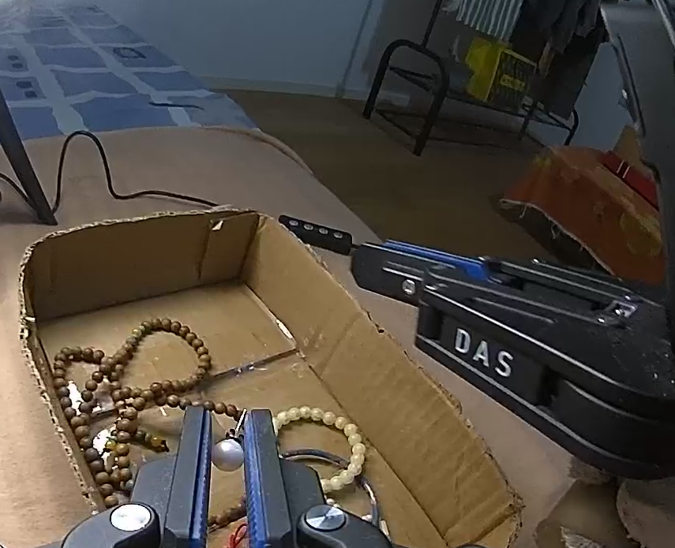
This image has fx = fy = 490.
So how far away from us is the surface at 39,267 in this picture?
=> about 0.236 m
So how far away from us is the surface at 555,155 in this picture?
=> about 1.474 m
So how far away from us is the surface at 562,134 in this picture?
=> about 2.892 m
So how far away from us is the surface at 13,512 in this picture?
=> about 0.170 m
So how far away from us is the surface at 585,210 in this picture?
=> about 1.440 m
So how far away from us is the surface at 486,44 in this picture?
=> about 1.912 m
